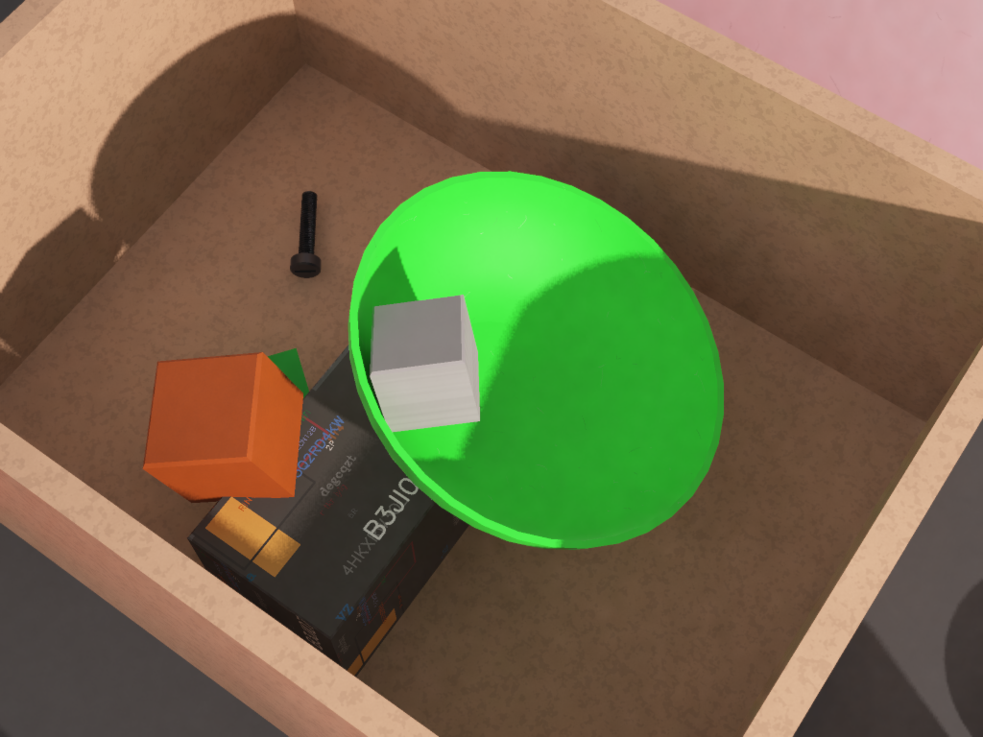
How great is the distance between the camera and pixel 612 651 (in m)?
0.62

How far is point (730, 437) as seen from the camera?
66.1 cm

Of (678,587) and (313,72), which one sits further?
(313,72)

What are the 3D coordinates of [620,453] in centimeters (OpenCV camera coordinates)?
(5.3, 3.5, 57.7)

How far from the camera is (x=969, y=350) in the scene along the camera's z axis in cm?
59.8

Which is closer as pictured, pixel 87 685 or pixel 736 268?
pixel 87 685

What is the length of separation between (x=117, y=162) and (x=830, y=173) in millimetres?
328

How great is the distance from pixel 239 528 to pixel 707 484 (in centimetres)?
22.0

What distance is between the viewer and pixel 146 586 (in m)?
0.48

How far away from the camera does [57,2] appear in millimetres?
566

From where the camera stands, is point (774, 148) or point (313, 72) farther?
point (313, 72)

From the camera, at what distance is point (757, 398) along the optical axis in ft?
2.20

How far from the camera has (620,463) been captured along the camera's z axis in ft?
1.88

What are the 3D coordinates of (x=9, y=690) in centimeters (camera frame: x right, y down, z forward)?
(-21.1, 14.1, 61.3)

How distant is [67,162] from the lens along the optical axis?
627 mm

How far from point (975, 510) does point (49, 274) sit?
1.464 ft

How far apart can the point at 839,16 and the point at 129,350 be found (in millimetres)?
740
